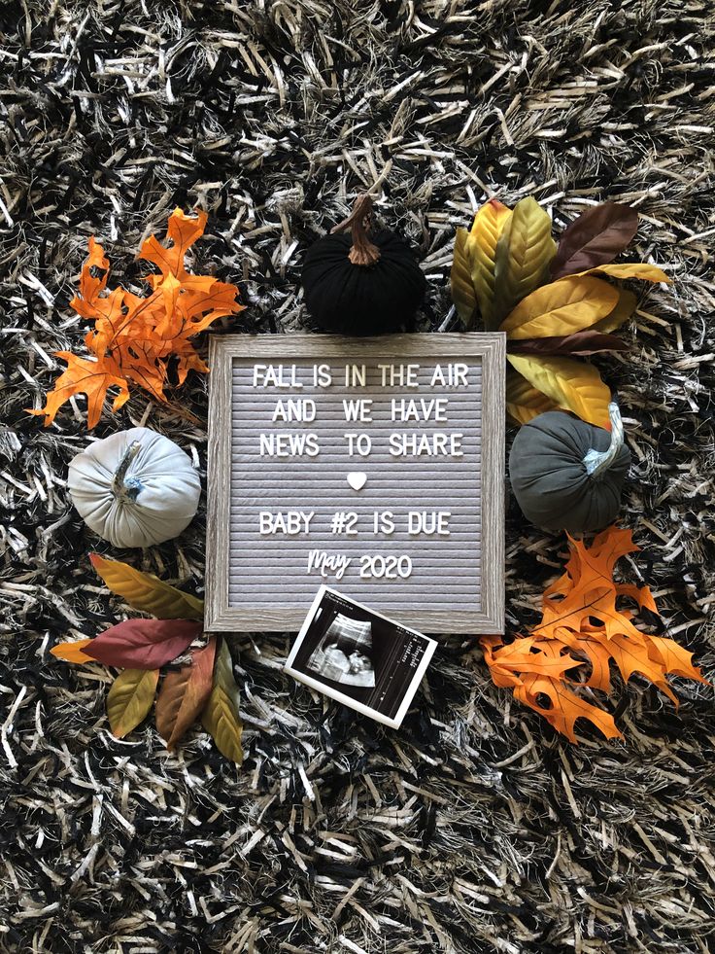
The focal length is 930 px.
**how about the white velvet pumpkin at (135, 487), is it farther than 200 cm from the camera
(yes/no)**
No.

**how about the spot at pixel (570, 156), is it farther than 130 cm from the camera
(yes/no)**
No.

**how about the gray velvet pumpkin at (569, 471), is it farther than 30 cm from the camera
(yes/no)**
Yes.

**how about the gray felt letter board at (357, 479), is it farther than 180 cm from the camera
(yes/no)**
No.

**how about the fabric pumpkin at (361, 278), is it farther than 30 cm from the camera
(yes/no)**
Yes.

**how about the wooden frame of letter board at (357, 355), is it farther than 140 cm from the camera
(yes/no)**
No.

